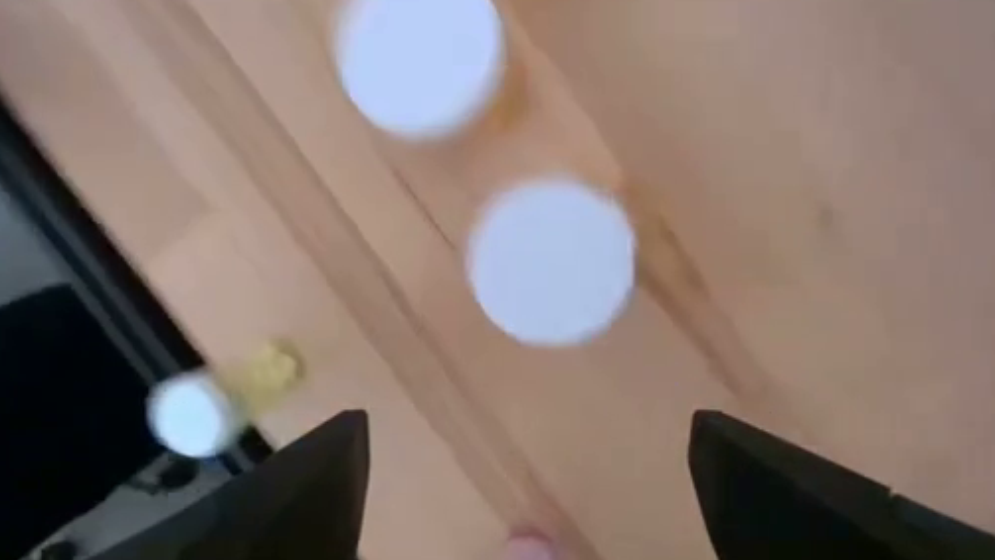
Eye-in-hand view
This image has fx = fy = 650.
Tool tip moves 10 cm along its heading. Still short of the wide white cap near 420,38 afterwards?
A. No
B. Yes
A

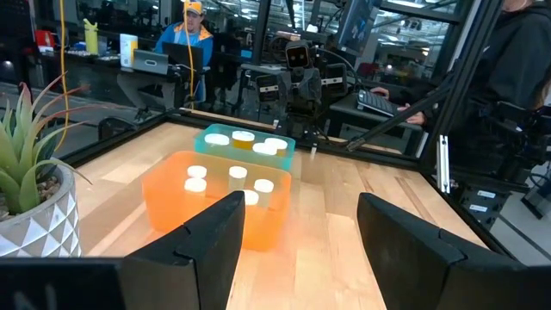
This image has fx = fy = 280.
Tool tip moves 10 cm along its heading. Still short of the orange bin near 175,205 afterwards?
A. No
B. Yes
B

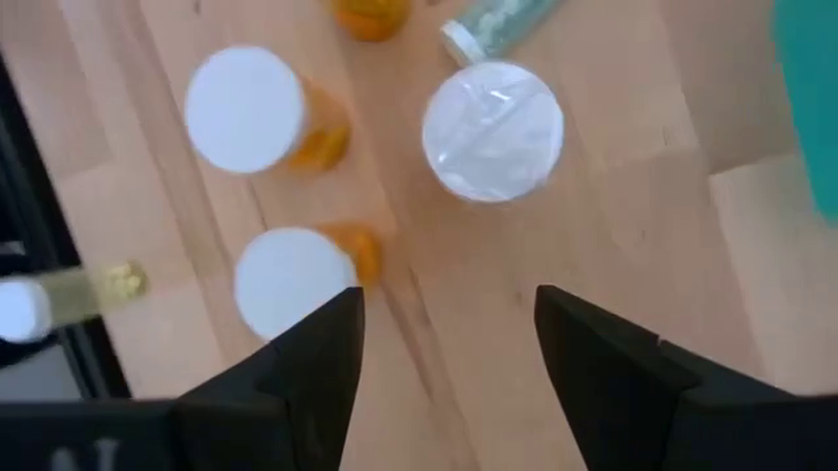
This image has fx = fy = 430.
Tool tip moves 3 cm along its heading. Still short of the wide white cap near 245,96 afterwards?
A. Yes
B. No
A

